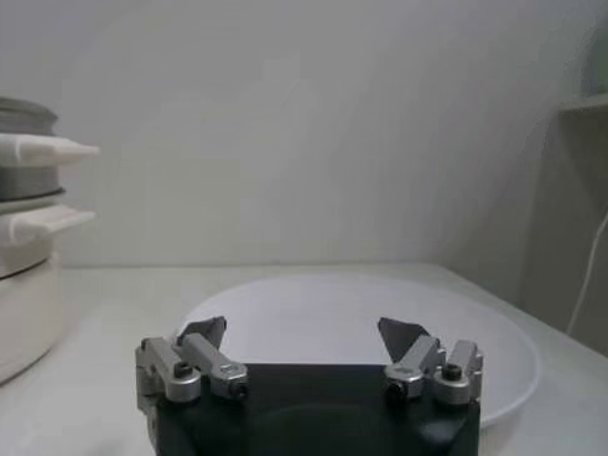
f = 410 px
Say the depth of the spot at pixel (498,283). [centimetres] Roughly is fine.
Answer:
82 cm
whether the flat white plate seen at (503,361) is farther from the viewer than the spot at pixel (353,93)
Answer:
no
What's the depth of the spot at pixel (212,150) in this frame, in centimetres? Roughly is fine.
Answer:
68 cm
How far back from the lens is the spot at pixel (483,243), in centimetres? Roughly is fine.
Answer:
80 cm
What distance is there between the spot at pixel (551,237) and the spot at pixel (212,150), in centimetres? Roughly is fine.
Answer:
67 cm
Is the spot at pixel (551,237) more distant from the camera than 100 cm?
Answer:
no
